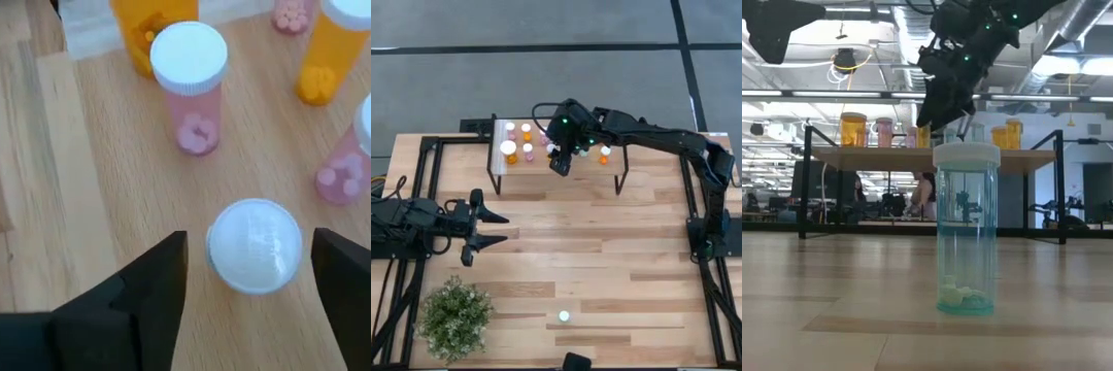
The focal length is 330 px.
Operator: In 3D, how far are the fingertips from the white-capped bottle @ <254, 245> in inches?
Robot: about 0.7 inches
